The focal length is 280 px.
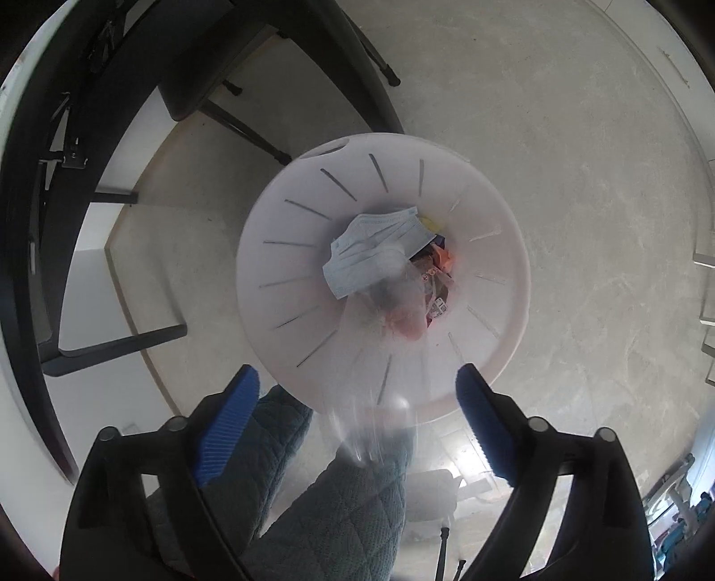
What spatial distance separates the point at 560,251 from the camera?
19.0cm

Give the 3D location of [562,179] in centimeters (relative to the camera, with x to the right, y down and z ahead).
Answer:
(18.4, -10.3, 17.9)

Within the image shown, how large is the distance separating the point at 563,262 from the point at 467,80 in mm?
190

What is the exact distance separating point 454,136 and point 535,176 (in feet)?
0.264

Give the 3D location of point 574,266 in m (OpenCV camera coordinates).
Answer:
(0.192, -0.025, 0.187)

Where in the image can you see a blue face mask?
[376,246]

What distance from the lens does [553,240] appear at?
191mm

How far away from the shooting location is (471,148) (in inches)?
7.85

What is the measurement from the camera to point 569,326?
0.633 feet

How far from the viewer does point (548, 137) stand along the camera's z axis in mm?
175

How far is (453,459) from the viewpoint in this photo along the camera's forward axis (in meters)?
0.211

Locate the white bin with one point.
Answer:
[483,215]

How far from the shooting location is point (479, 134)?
196mm

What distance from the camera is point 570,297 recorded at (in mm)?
191
